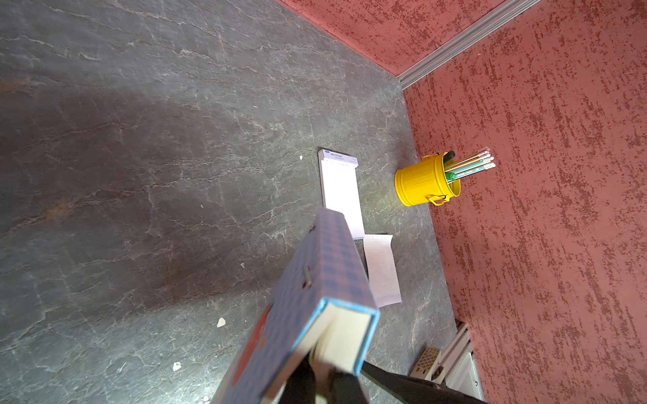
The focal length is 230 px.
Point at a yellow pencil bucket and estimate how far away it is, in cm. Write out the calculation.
Pixel: (421, 180)
Edge pixels: (399, 198), (445, 174)
Size in the image = sqrt((445 - 399)^2 + (198 - 174)^2) = 52 px
Physical size: about 11.3 cm
Depth = focal length * physical size / size in the image = 230 * 11.3 / 52 = 50.0 cm
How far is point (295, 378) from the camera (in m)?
0.065
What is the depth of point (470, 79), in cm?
63.8
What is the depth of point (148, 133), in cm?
23.9
